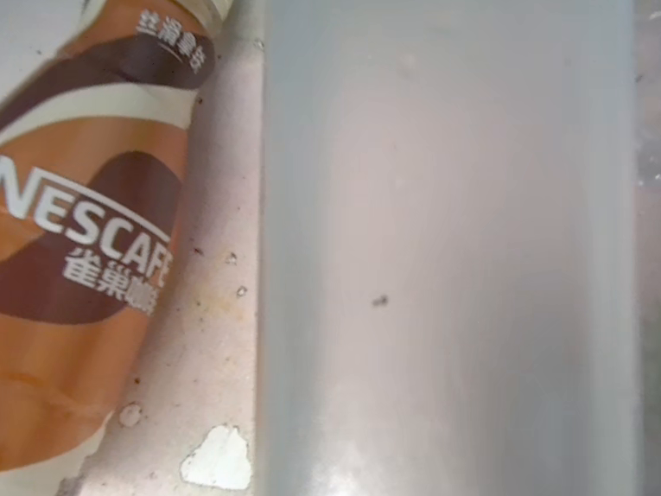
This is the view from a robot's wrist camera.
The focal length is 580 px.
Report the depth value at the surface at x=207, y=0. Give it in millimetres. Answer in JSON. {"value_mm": 194}
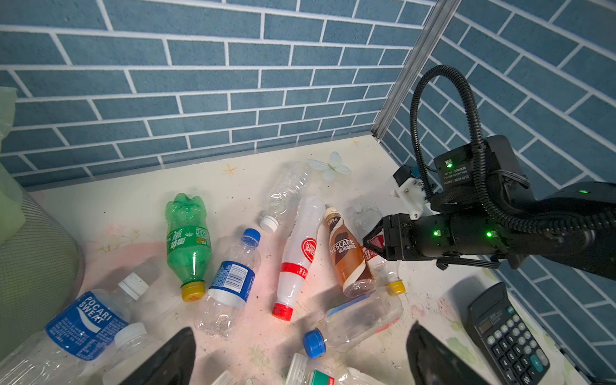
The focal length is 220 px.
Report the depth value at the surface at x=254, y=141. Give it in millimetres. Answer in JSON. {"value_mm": 557}
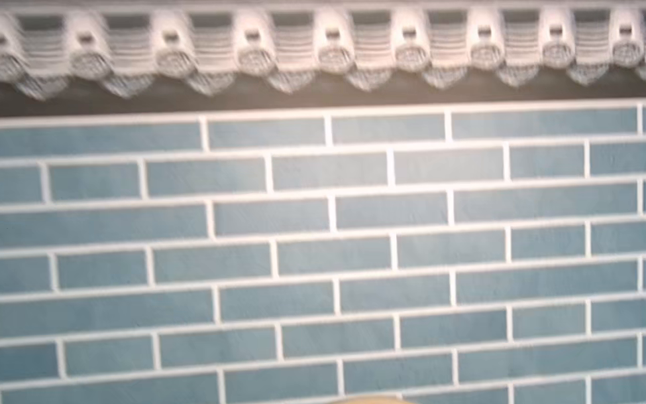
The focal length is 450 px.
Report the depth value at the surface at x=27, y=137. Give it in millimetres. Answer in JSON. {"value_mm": 468}
